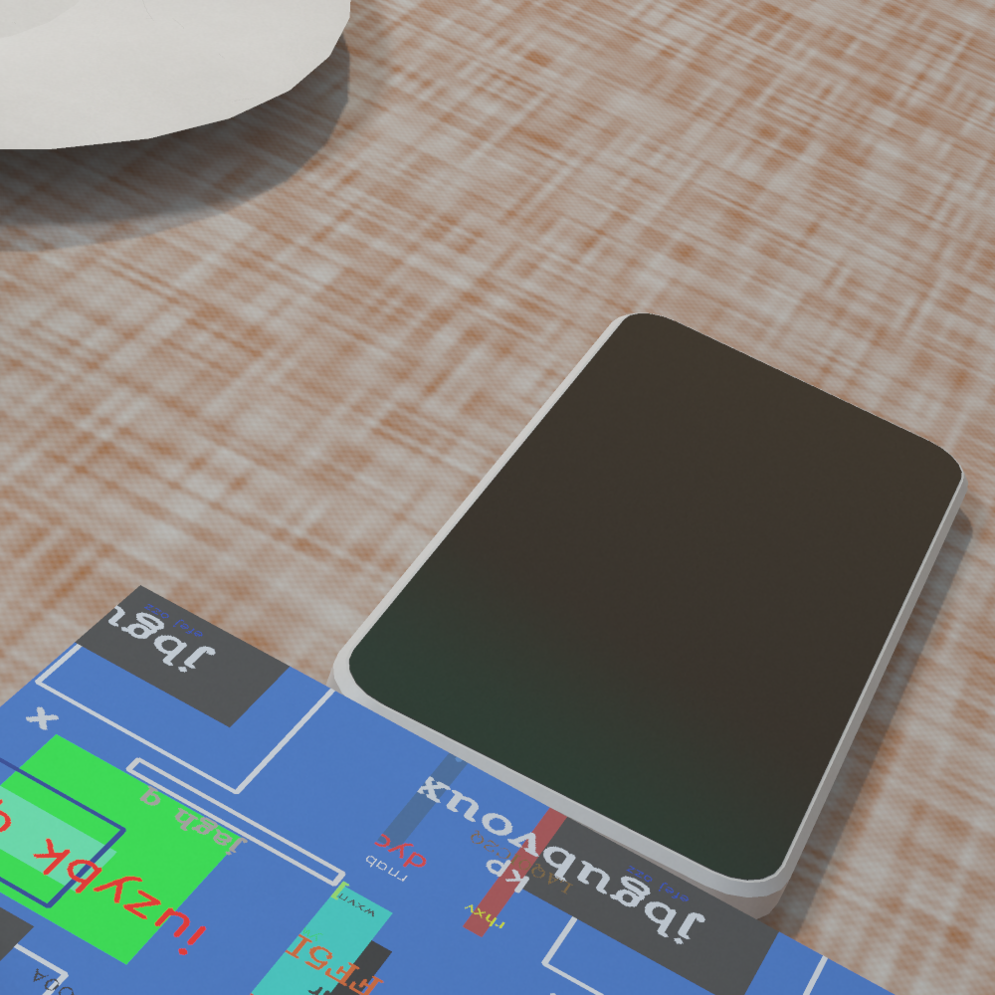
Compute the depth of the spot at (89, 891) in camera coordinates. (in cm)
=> It's 30.5 cm away.
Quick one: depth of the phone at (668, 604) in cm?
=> It's about 43.6 cm away.
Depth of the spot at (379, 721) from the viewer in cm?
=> I'd estimate 34.7 cm.
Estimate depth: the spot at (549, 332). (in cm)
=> The depth is 51.6 cm.
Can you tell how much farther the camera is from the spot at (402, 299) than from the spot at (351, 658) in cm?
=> Depth difference is 11.1 cm.
